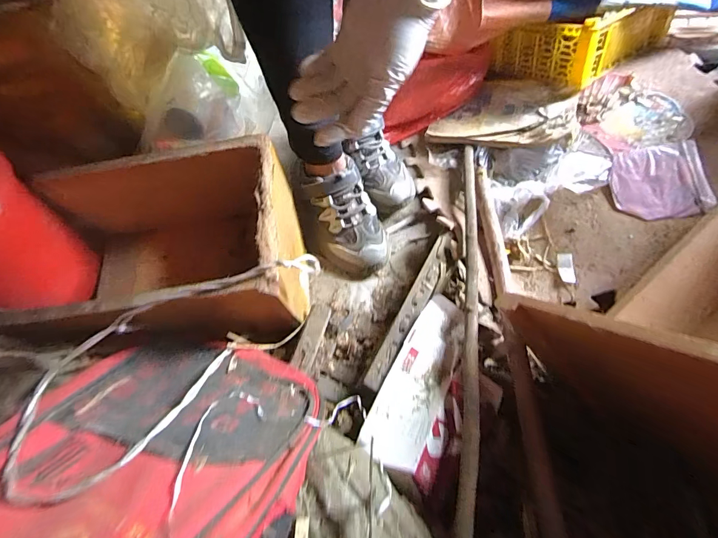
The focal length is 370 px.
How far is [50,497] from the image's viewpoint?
29.9cm

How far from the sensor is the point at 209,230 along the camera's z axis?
0.603 meters

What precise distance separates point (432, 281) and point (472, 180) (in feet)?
0.706

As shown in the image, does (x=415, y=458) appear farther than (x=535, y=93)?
No

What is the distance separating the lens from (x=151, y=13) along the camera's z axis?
43.1 centimetres

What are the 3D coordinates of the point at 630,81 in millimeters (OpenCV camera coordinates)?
(488, -337, 670)

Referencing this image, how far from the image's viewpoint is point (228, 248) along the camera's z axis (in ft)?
1.953

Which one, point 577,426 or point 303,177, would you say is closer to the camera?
point 577,426

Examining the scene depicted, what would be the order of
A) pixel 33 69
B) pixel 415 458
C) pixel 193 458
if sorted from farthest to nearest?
pixel 33 69 → pixel 415 458 → pixel 193 458

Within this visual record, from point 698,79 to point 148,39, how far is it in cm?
87.4

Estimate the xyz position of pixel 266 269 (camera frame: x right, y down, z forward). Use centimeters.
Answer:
(-10.2, 0.1, 41.1)

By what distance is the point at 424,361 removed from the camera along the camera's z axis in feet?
1.567

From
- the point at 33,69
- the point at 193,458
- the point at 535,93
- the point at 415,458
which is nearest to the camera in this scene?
the point at 193,458

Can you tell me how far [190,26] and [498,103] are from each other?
0.547 metres

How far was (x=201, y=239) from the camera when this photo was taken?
600 millimetres

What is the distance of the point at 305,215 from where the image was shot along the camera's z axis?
0.638 m

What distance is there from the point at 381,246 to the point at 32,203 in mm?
473

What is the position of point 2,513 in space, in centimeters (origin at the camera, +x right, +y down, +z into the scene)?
(-27.5, 18.8, 28.8)

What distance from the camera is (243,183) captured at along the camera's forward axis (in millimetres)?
604

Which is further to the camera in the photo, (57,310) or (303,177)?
(303,177)

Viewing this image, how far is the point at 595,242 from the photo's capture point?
604mm

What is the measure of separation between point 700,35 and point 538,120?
437 mm

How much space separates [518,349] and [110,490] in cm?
45.4
